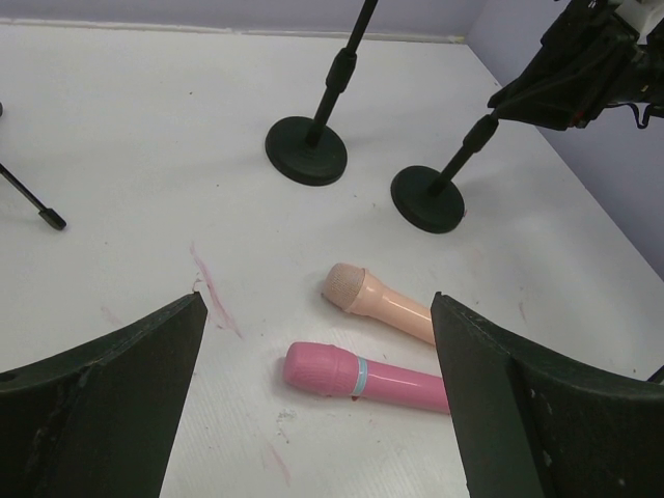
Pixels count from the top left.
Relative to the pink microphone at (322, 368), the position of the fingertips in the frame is higher.
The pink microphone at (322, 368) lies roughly 21.7 centimetres from the fingertips.
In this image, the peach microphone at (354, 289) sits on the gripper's right.
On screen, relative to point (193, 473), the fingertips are higher.
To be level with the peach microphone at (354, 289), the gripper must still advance 15.0 centimetres.
